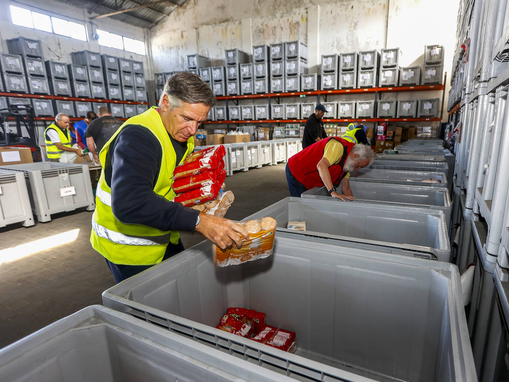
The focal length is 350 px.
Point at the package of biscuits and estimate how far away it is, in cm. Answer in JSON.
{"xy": [250, 245], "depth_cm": 130.7}
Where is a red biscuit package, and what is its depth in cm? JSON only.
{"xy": [199, 179], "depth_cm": 148.6}
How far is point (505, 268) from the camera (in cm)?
122.6
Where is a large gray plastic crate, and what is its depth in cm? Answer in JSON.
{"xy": [366, 225], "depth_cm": 207.0}
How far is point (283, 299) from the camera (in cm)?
160.7
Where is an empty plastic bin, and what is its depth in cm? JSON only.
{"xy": [392, 196], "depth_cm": 258.3}
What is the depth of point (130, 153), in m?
1.22
